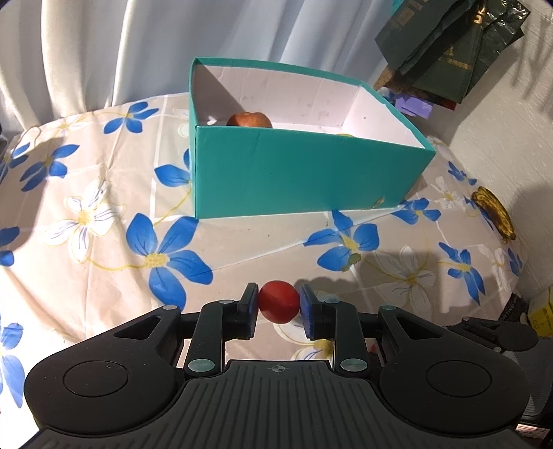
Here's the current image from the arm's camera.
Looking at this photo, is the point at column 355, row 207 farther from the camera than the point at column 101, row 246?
yes

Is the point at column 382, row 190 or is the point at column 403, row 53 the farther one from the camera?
the point at column 403, row 53

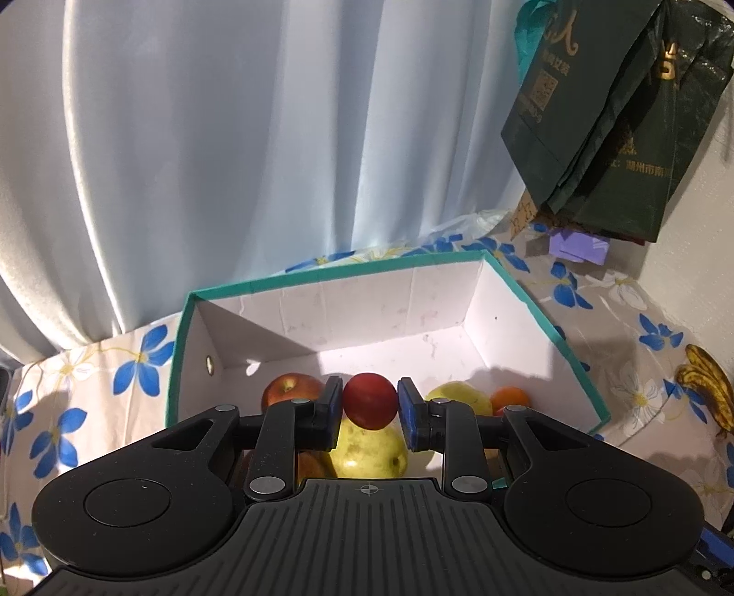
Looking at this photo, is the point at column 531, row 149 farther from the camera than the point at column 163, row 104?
yes

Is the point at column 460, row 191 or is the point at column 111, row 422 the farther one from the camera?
the point at column 460, row 191

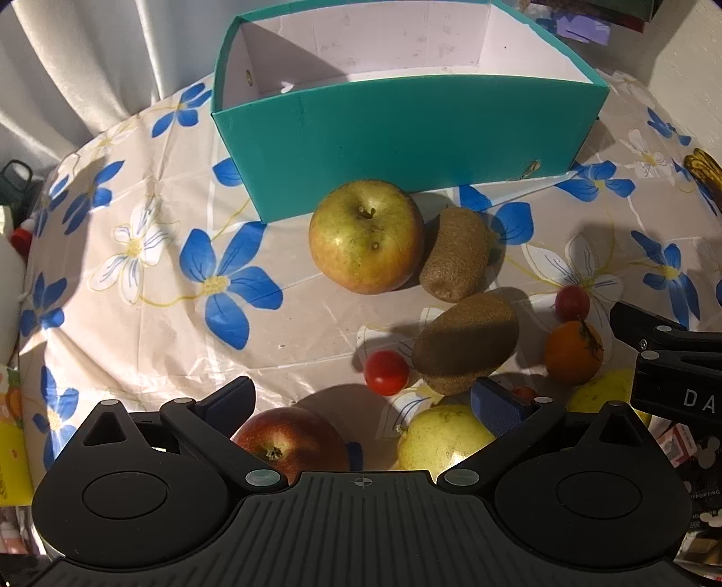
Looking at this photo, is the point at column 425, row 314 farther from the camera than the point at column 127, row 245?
no

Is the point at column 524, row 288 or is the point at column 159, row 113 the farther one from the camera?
the point at column 159, row 113

